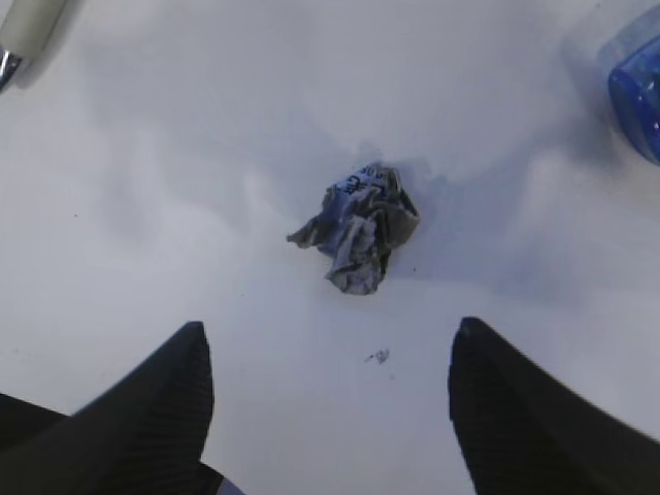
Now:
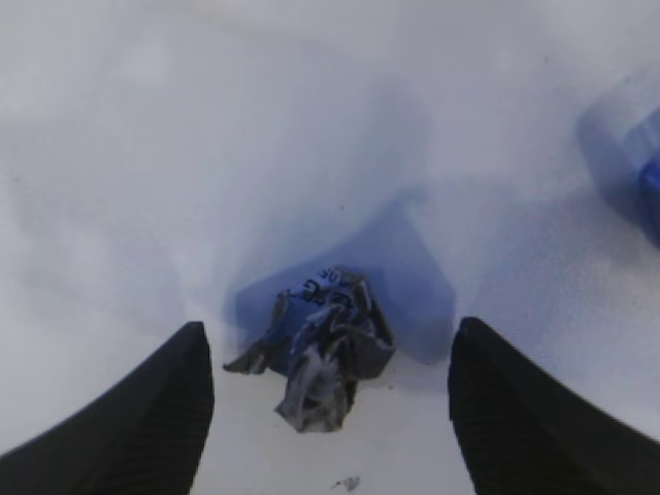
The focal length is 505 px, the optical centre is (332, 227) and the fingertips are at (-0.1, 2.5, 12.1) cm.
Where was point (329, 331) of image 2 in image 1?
[368, 207]
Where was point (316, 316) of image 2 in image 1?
[358, 194]
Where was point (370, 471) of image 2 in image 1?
[397, 348]
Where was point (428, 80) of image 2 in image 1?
out of view
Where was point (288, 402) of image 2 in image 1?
[335, 267]
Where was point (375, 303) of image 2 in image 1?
[404, 191]
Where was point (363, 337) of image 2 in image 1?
[395, 210]
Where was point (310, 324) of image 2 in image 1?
[354, 200]
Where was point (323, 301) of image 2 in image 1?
[363, 189]
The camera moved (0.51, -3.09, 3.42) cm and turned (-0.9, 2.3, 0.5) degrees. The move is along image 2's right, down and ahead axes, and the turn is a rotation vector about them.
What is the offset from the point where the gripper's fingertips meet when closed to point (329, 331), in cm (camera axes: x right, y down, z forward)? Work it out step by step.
Same point in image 1: (368, 207)
Lens distortion: small
Corrected for the turn = (368, 207) rotated by (0.9, -2.3, -0.5) degrees = (347, 199)
Parallax in y = 199 - 331 = -132 px
Pixels from centre = 199 - 227 = -28 px
Depth = (focal length · move down - pixels from centre · move ahead) / parallax = (505 · (-3.09) - (-28) · 3.42) / (-132) = (-1560.45 - (-95.76)) / (-132) = -1464.69 / (-132) = 11.1 cm
Right of the camera = (x - centre x) · depth / focal length = (329 - 332) · 11.1 / 505 = -0.1 cm
Down from the camera = (y - centre y) · depth / focal length = (331 - 227) · 11.1 / 505 = 2.3 cm
From the fingertips = (right, down, depth) - fingertips = (-0.1, 2.3, 11.1) - (-0.1, 2.5, 12.1) = (0.0, -0.2, -1.0) cm
Would the fingertips close on that exact spot? yes
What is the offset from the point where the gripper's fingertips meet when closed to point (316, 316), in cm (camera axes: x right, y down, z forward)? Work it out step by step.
Same point in image 1: (358, 194)
Lens distortion: small
Corrected for the turn = (358, 194) rotated by (0.9, -2.3, -0.5) degrees = (337, 186)
Parallax in y = 186 - 316 = -130 px
Pixels from centre = 186 - 227 = -41 px
Depth = (focal length · move down - pixels from centre · move ahead) / parallax = (505 · (-3.09) - (-41) · 3.42) / (-130) = (-1560.45 - (-140.22)) / (-130) = -1420.23 / (-130) = 10.9 cm
Right of the camera = (x - centre x) · depth / focal length = (316 - 332) · 10.9 / 505 = -0.3 cm
Down from the camera = (y - centre y) · depth / focal length = (316 - 227) · 10.9 / 505 = 1.9 cm
From the fingertips = (right, down, depth) - fingertips = (-0.3, 1.9, 10.9) - (-0.1, 2.5, 12.1) = (-0.2, -0.6, -1.2) cm
Would the fingertips close on that exact spot? maybe
